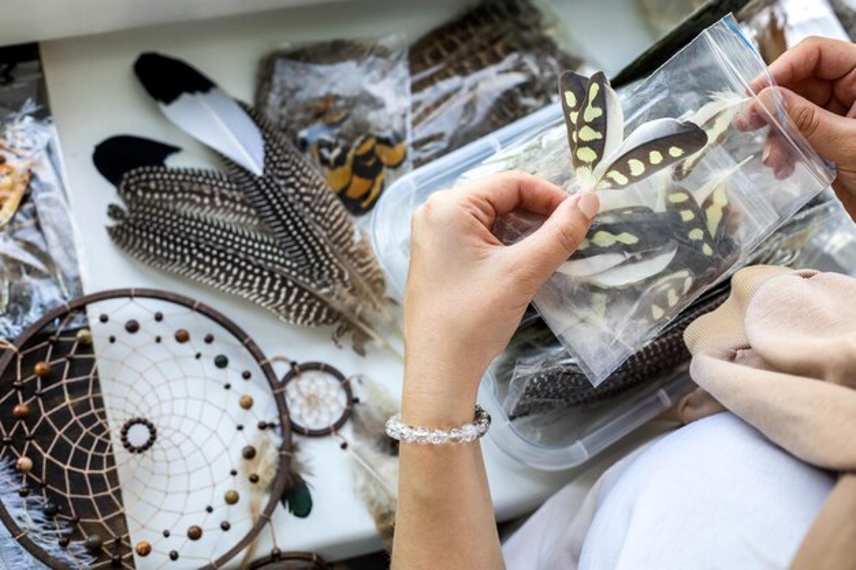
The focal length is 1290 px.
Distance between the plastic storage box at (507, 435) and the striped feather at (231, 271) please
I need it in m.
The striped feather at (231, 271) lies at a distance from the plastic storage box at (507, 435) of about 0.240 meters.
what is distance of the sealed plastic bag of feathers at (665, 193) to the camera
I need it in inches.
The sealed plastic bag of feathers at (665, 193) lies at roughly 32.2 inches from the camera.
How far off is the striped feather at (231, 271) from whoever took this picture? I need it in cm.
Relative to the camera, the striped feather at (231, 271) sits at a depth of 96.6 centimeters.
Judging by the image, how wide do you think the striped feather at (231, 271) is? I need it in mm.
The real-world width of the striped feather at (231, 271) is close to 40 millimeters.
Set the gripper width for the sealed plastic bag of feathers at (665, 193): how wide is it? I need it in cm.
The real width of the sealed plastic bag of feathers at (665, 193) is roughly 14.0 centimeters.
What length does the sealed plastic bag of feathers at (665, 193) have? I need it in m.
At full length, the sealed plastic bag of feathers at (665, 193) measures close to 0.222 meters.
